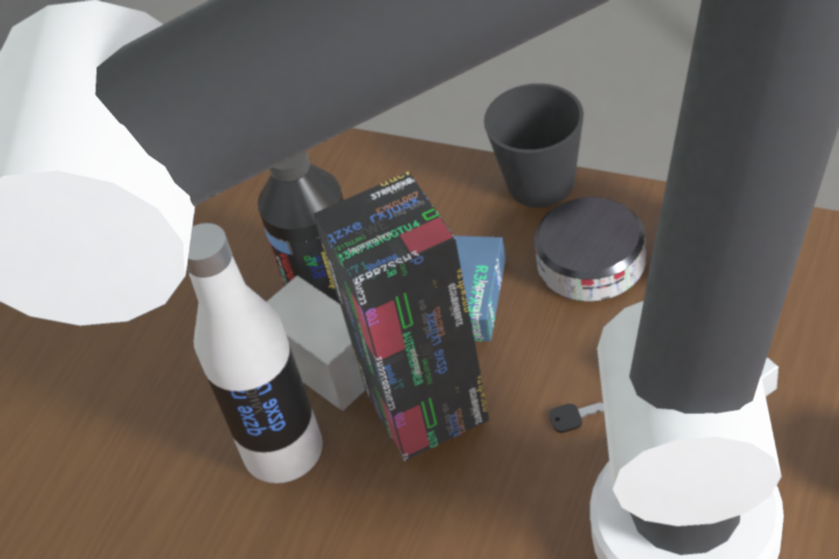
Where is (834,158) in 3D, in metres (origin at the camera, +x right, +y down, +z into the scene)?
(0.609, -0.178, 2.082)

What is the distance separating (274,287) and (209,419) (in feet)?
0.434

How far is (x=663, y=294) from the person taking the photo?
0.736m

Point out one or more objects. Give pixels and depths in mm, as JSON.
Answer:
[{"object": "bottle", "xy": [250, 365], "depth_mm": 923}, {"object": "box", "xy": [319, 341], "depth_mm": 1030}]

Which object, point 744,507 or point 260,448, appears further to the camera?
point 260,448

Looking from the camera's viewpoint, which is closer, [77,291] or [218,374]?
[77,291]

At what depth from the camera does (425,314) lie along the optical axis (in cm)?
92.1

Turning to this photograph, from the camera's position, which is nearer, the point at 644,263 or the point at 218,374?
the point at 218,374

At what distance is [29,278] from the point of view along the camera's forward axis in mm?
589

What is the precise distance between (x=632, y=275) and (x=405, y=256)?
26.7cm

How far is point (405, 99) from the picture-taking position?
58.0cm

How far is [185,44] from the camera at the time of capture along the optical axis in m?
0.563

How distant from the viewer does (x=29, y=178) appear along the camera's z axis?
1.786 ft

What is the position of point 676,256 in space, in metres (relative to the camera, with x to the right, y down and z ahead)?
(0.129, -0.012, 0.709)

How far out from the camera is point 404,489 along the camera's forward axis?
100.8cm

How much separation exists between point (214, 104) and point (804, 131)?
259 millimetres

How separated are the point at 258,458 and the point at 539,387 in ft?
0.699

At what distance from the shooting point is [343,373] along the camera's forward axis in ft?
3.398
